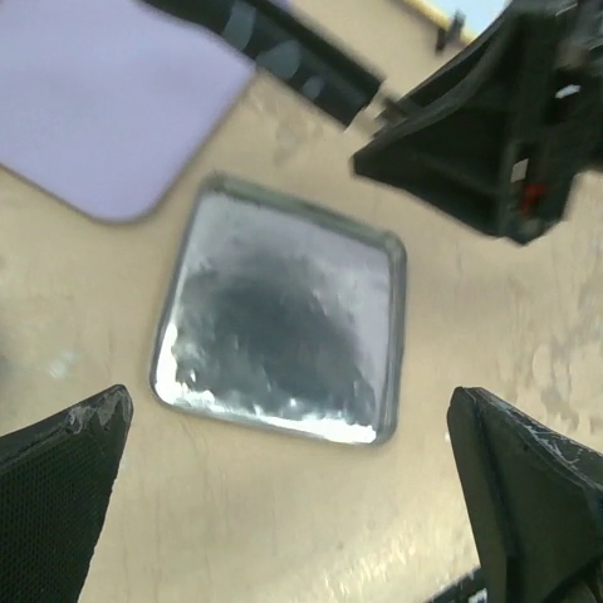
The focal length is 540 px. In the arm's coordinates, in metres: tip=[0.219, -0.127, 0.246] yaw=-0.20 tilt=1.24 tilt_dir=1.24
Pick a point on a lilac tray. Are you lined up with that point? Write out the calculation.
Lilac tray: pixel (83, 88)
Going straight down, the gripper lands at: (187, 470)
Error right in the image: about -0.109 m
Error up in the image: about 0.279 m
Image right, in the arm's axes = (cos(yaw), sin(yaw)) = (cos(-0.20), sin(-0.20)) = (0.980, -0.199)
Image up, in the arm's axes = (-sin(yaw), cos(yaw)) = (0.199, 0.980)
Move = error right * image right + error up * image up = -0.109 * (0.980, -0.199) + 0.279 * (0.199, 0.980) = (-0.051, 0.295) m
Target = tip + move = (0.219, -0.127) + (-0.051, 0.295) = (0.168, 0.168) m
Length of the move = sqrt((-0.051)^2 + 0.295^2) = 0.299 m
Lined up (within 0.02 m)? 0.299 >= 0.02, so no
